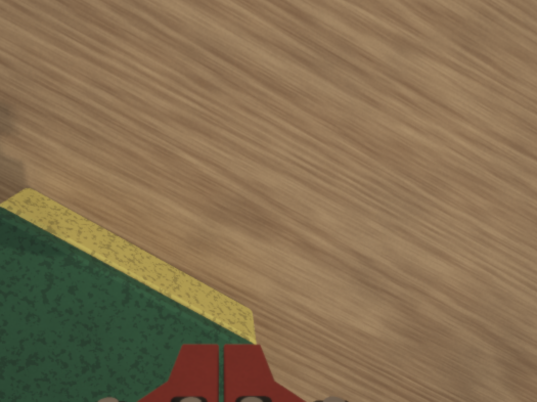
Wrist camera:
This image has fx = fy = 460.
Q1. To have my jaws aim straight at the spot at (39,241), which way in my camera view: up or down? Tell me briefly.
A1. Shift up.

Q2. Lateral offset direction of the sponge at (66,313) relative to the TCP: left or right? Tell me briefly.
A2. Left, as far as I can tell.

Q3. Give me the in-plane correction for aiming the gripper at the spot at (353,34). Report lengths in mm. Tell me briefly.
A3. I'd say 46 mm right and 77 mm up.

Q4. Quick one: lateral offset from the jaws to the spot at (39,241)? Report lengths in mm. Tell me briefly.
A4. Estimate: 57 mm left.

